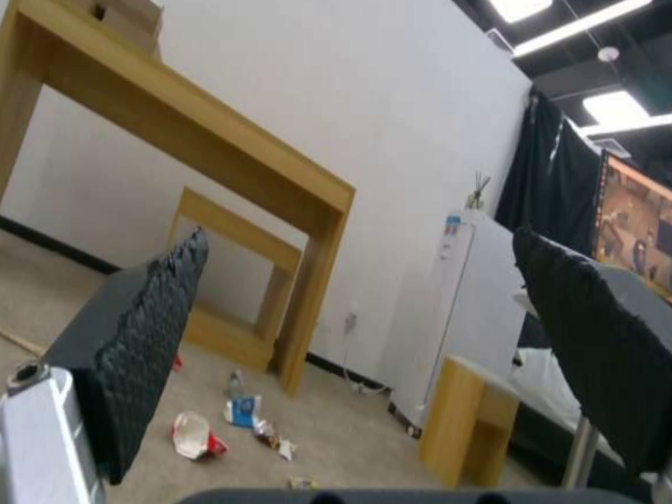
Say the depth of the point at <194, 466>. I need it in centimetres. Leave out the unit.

92.1

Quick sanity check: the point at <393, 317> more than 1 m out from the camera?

Yes.

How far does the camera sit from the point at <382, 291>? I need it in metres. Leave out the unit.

2.565

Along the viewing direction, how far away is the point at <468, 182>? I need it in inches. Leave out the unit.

108.7

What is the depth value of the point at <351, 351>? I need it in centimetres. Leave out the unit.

250.3

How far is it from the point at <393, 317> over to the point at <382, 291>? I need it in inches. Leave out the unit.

6.7

